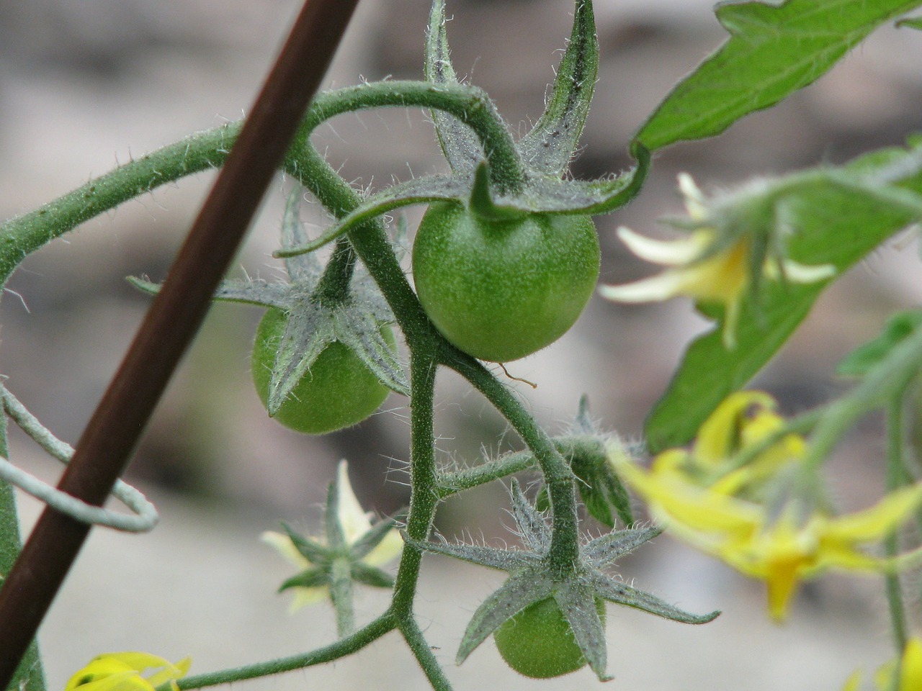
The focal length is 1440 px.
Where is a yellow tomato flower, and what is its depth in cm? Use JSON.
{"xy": [704, 265], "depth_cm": 11.7}
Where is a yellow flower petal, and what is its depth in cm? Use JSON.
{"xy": [665, 247], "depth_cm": 11.7}
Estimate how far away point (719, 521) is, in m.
0.102
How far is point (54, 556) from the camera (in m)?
0.132
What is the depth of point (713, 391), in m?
0.127
